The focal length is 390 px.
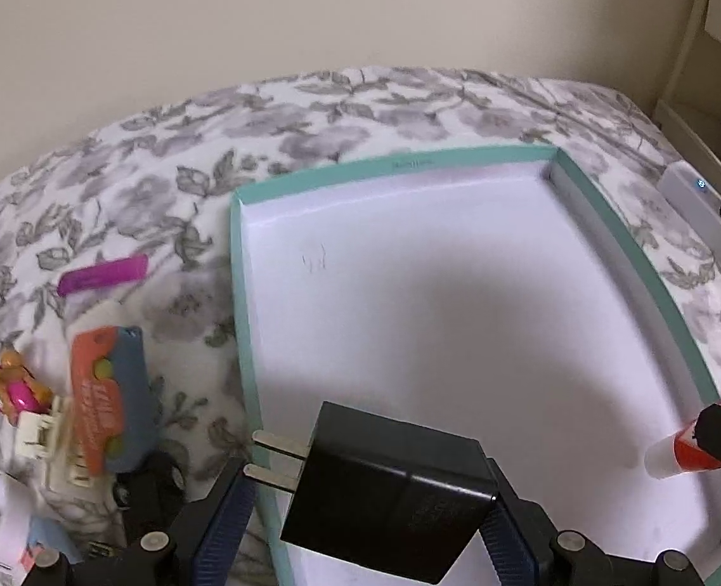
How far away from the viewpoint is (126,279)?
0.23 metres

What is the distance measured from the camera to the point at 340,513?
8.7 cm

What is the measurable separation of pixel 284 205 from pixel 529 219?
159 mm

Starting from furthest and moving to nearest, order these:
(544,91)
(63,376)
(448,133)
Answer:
1. (544,91)
2. (448,133)
3. (63,376)

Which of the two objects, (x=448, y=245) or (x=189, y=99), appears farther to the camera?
(x=189, y=99)

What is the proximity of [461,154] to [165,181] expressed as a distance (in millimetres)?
232

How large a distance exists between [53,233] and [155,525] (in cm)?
29.5

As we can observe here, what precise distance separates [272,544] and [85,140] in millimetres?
499

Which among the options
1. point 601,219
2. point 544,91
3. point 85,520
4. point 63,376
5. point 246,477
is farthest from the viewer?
point 544,91

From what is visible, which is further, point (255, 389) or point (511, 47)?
point (511, 47)

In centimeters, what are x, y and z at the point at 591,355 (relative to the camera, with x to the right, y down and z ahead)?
(12.6, 2.9, 18.4)

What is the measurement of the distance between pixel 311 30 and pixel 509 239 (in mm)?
320

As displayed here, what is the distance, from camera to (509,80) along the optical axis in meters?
0.38

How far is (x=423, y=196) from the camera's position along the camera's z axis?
0.25 m

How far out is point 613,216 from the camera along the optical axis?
0.689 ft

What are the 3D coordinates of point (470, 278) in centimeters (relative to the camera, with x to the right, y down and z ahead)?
(6.1, -1.0, 21.4)

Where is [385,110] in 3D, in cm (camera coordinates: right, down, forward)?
(2.2, -16.8, 32.8)

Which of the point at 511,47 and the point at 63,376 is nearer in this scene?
the point at 63,376

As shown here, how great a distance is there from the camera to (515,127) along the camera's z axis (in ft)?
1.03

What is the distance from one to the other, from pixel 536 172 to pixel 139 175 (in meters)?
0.33

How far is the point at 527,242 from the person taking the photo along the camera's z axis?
0.752 ft

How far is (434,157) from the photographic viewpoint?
0.796 feet

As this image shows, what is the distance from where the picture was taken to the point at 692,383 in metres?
0.15
